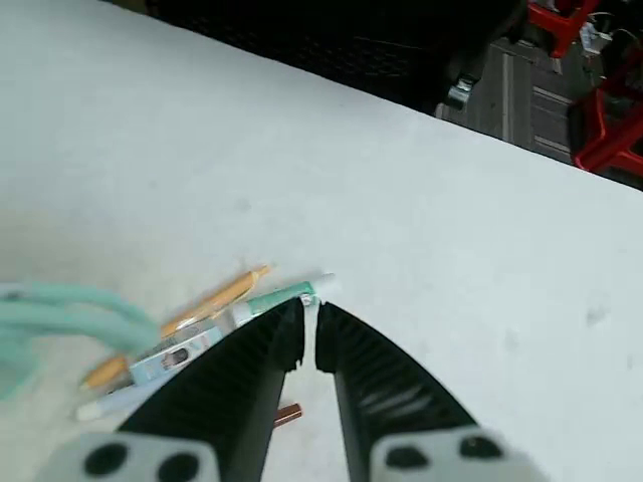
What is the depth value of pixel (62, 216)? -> Roughly 13.4 inches
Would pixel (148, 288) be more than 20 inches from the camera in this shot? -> No
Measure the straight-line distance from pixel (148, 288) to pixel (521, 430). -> Roughly 12.2 inches
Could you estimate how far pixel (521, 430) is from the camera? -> Roughly 14.2 inches
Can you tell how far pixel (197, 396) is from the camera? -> Roughly 3.7 inches
